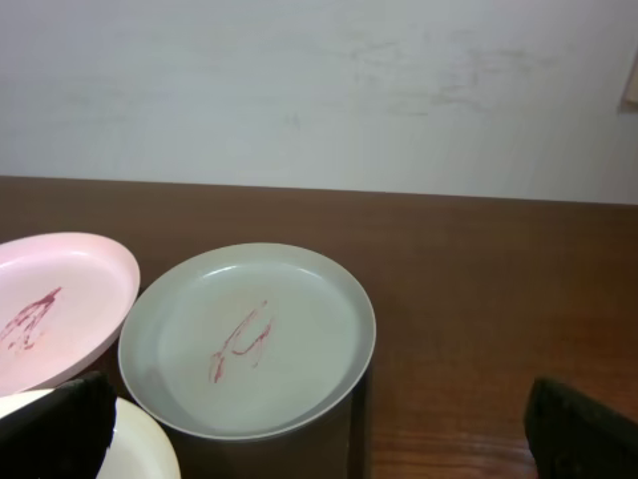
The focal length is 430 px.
Based on the photo, is the white plate located at column 246, row 347 too wide to grip with fingers that open to 3.3 in? -> yep
To put the white plate located at column 246, row 347 where the smeared plate located at column 9, row 319 is, should it go right or left in the photo? -> left
